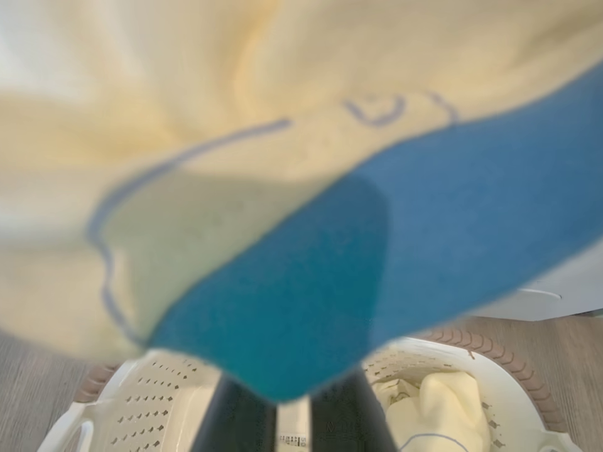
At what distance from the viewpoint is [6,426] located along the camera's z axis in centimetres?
26.7

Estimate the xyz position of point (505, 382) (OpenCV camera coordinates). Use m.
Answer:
(0.128, 0.099, 0.193)

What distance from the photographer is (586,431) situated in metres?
0.353

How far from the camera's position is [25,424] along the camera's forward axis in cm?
27.0

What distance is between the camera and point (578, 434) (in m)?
0.350

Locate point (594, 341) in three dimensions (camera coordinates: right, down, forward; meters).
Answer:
(0.390, 0.155, 0.402)

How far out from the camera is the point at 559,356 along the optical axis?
15.02 inches

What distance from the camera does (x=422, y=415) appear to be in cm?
22.4

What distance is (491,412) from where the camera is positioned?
204 millimetres

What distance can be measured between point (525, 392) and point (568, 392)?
282 millimetres

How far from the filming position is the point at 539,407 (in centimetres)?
18.0

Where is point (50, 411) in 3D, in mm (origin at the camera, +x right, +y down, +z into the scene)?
(-238, 177, 279)

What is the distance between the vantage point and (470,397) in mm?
216
